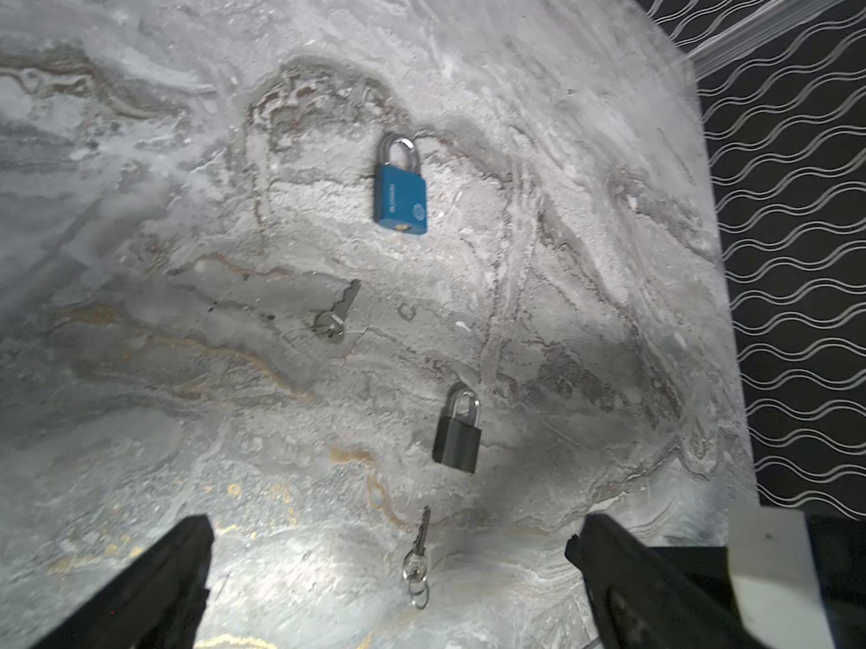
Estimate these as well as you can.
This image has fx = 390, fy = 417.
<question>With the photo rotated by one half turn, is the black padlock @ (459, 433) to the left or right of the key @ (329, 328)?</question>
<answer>left</answer>
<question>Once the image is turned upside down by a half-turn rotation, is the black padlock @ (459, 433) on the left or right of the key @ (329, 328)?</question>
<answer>left</answer>
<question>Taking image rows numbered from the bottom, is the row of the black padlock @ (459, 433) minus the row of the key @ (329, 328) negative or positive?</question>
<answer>negative</answer>
